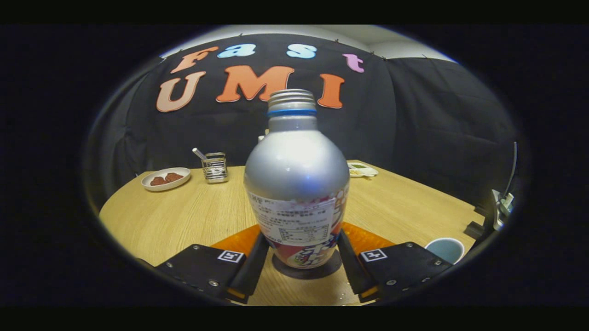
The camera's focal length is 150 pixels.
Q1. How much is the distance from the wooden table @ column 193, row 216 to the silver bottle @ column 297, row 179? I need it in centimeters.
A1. 26.5 cm

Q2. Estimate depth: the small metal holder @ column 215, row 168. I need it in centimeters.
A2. 37.9 cm

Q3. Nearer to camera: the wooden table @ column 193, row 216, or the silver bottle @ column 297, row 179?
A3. the silver bottle

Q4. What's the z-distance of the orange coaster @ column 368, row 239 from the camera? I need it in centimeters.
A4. 9.6 cm

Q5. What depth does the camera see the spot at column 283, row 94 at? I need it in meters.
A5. 0.077 m

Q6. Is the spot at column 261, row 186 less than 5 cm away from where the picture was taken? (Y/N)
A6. N

